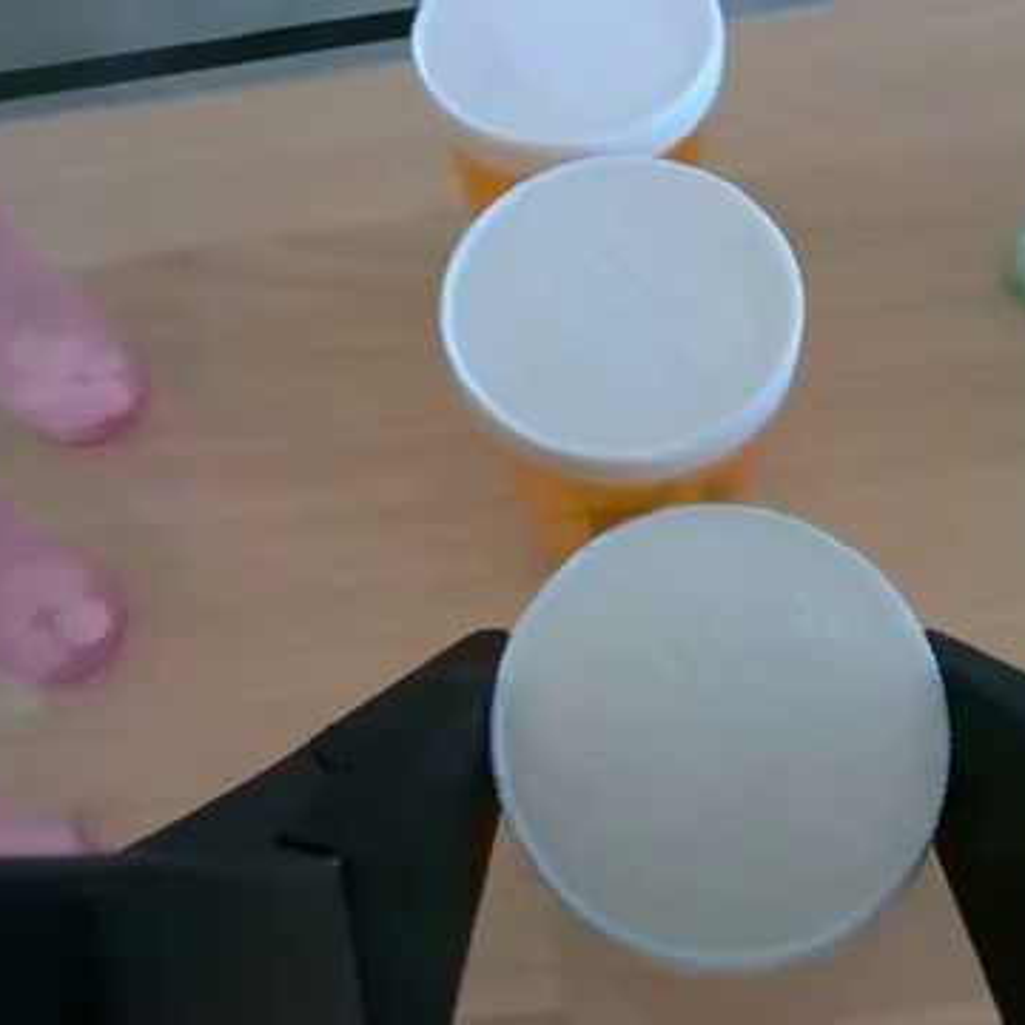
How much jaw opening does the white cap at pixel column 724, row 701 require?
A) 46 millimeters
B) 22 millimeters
A

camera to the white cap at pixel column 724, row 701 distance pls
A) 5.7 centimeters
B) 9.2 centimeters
B

